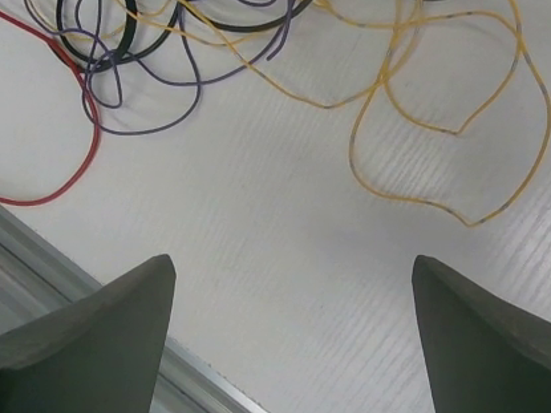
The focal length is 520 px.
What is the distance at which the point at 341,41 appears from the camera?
26.6 cm

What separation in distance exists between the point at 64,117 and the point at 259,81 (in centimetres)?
13.2

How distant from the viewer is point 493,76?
0.242m

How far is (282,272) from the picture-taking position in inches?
11.17

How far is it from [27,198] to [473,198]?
0.901ft

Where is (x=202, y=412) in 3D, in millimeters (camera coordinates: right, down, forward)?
(-43, 122, 307)

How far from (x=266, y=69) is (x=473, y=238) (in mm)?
139

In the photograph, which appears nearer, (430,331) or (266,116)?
(430,331)

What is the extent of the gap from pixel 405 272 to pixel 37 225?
0.235 metres

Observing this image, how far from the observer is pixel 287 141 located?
10.98 inches

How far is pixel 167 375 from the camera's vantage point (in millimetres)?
314

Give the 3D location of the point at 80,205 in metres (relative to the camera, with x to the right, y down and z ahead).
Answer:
(-0.122, -0.001, 0.328)

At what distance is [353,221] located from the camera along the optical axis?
0.268 metres

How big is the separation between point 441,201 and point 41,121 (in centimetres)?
25.0

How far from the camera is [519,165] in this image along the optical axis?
0.787 feet

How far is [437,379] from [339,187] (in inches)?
6.05

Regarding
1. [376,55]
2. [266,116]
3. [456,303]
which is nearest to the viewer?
[456,303]

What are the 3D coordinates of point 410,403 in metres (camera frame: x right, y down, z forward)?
(0.070, 0.102, 0.263)

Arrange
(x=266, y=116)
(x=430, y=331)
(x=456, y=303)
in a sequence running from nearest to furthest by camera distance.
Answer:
(x=456, y=303) < (x=430, y=331) < (x=266, y=116)

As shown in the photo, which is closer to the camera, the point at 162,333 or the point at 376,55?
the point at 162,333

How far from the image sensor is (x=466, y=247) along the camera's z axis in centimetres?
25.0

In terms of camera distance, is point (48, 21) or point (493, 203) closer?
point (493, 203)

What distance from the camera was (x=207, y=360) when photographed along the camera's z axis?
0.303m
